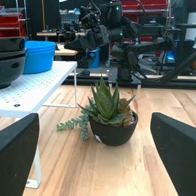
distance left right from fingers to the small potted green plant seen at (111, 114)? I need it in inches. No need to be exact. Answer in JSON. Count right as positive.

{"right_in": 2}

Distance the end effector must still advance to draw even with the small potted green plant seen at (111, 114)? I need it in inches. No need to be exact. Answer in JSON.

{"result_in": 9}

